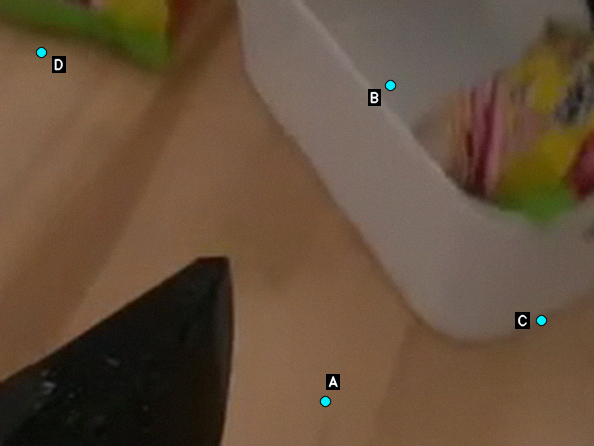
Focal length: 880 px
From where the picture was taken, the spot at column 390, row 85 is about 0.389m away.
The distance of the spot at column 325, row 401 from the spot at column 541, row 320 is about 0.086m.
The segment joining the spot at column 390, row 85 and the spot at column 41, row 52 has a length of 0.160m.
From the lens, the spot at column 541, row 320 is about 0.320m away.
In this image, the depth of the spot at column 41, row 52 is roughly 0.404m.
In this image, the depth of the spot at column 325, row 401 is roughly 0.300m.
